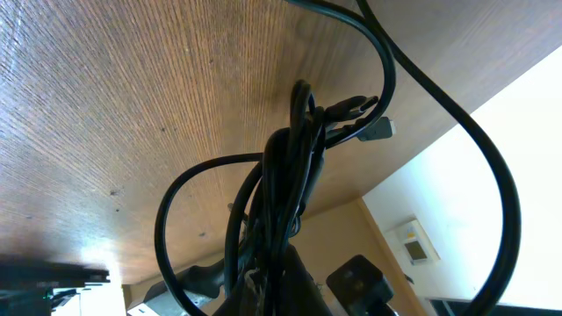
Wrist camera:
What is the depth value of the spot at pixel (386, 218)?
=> 95.6 cm
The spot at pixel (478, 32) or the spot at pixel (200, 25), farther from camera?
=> the spot at pixel (478, 32)
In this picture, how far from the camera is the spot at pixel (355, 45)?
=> 20.6 cm
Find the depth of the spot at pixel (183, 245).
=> 59.0 cm
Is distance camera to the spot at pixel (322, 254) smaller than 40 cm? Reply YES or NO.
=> NO
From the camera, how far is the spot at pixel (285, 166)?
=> 8.9 cm
